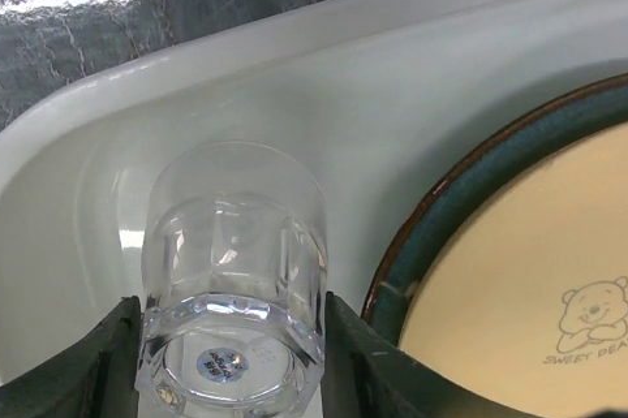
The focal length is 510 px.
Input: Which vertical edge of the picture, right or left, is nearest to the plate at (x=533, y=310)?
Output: right
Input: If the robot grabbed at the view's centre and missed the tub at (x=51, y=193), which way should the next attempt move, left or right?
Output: left
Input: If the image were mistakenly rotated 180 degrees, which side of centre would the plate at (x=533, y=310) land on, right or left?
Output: left
